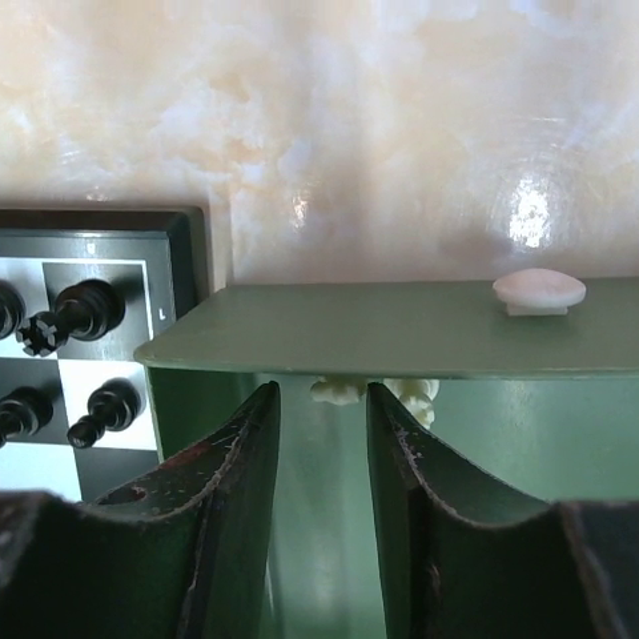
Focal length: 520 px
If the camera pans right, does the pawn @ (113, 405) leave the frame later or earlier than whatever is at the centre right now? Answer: Earlier
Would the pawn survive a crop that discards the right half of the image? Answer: Yes
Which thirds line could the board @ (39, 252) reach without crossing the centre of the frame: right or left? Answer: Left
